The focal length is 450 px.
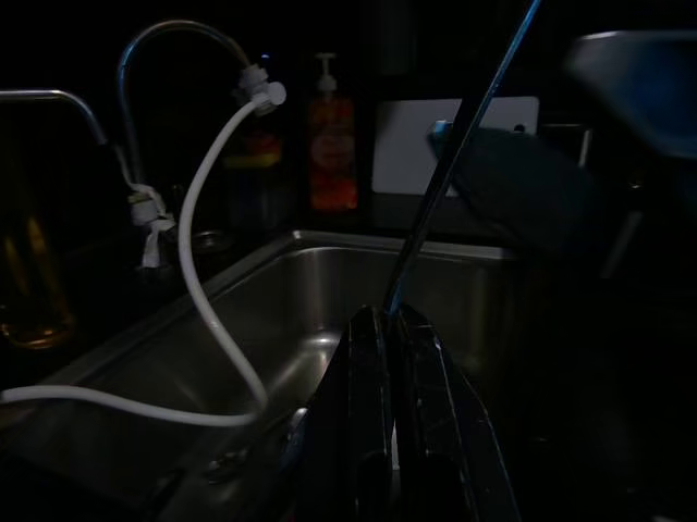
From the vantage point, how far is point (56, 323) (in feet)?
1.445

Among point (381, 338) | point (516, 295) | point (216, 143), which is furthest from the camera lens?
point (516, 295)

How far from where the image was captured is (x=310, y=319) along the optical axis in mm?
733

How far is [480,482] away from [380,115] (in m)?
0.910

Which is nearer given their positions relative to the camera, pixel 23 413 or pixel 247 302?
pixel 23 413

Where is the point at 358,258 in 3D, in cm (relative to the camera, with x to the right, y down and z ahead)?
(1.1, 0.1, 71.4)

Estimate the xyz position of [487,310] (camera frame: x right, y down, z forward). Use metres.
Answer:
(0.198, 0.077, 0.644)

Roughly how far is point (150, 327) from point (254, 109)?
0.289m

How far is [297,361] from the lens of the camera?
0.706 m

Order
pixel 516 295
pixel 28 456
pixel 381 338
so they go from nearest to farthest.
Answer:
pixel 381 338
pixel 28 456
pixel 516 295

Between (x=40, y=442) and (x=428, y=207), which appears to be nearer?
(x=428, y=207)

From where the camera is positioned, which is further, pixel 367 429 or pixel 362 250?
pixel 362 250

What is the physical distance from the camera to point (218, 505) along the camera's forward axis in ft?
1.652

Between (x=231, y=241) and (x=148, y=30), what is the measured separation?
0.306 metres

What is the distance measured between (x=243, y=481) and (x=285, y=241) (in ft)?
1.187

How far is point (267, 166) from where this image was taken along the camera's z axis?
72.0cm

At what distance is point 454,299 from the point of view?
2.187 feet

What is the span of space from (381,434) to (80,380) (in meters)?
0.432

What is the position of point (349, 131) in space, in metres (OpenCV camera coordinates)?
(-0.005, -0.224, 0.782)

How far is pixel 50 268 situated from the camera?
1.412 ft

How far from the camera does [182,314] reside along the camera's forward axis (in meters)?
0.518

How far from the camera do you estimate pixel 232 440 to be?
0.573 metres

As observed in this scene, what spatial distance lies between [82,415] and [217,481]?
199 millimetres
